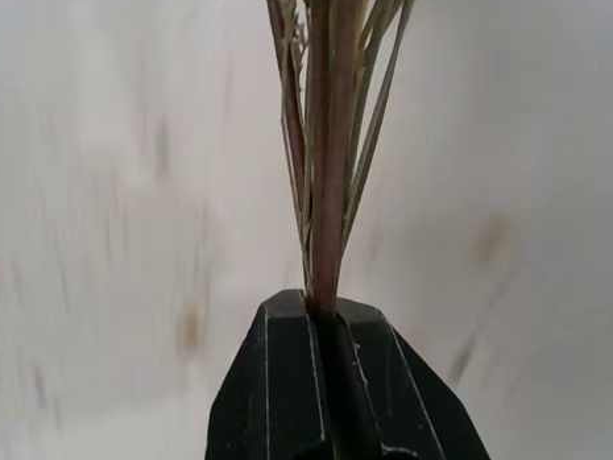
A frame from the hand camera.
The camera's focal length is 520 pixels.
Question: How far is the point at (74, 401) from where the picture was taken?
Answer: 6.7 inches

Question: Depth estimate for the point at (455, 452), please.
Answer: 2.4 inches

Question: More than 1.2 inches between the camera and the point at (210, 425)?
Answer: Yes

Question: depth of the point at (485, 306)
Answer: 6.4 inches

Question: Distance of the point at (458, 423) from the lens?
Answer: 2.6 inches

